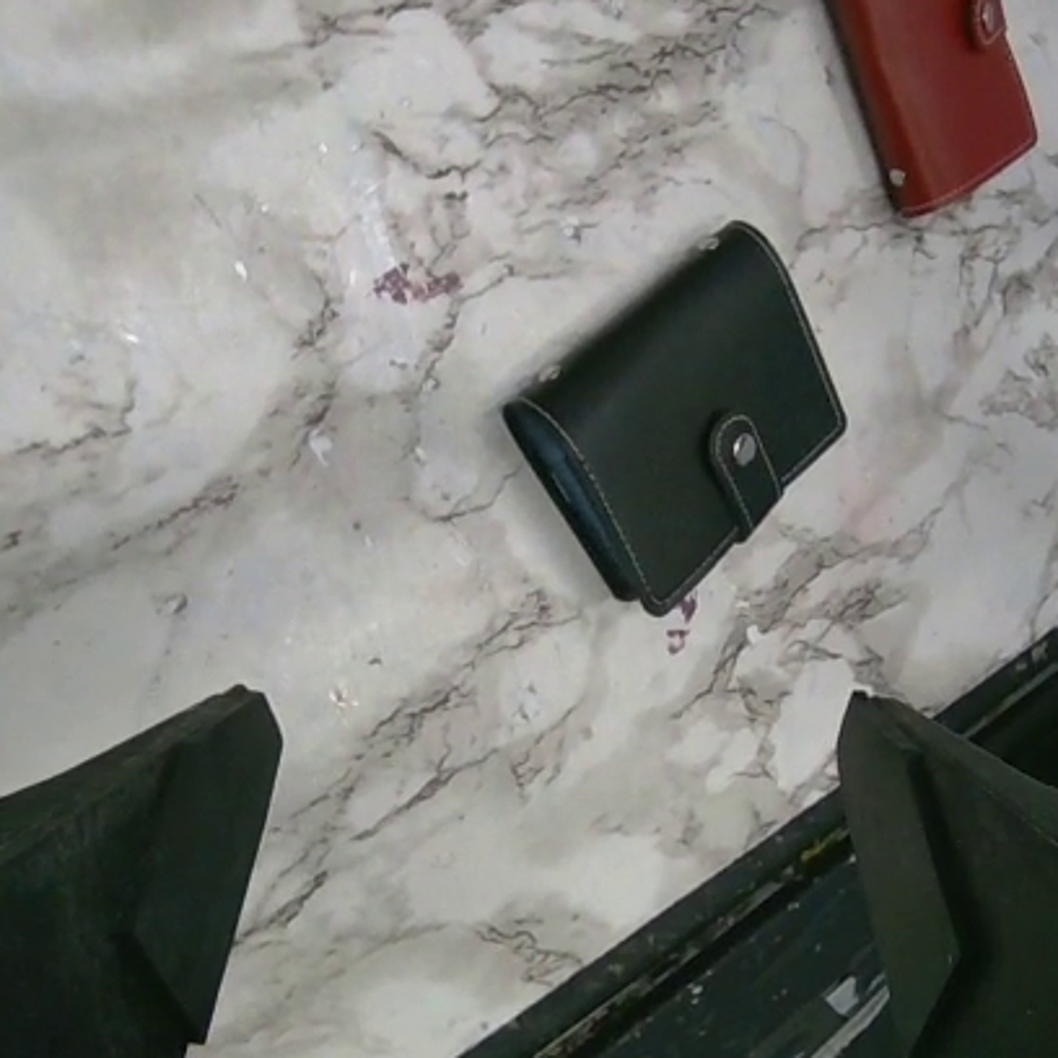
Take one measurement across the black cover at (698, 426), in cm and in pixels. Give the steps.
Physical size ≈ 7.7 cm
Opposite edges: (611, 321), (768, 511)
Size in pixels = √((768 − 611)² + (511 − 321)²) = 246 px
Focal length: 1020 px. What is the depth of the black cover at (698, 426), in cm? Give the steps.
Distance = focal length × physical size / size in pixels = 1020 × 7.7 / 246 = 31.9 cm
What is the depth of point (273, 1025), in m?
0.255
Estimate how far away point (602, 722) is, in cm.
31.4
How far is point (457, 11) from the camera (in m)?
0.268
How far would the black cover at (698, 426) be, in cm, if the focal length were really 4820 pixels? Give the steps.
Distance = focal length × physical size / size in pixels = 4820 × 7.7 / 246 = 150.9 cm
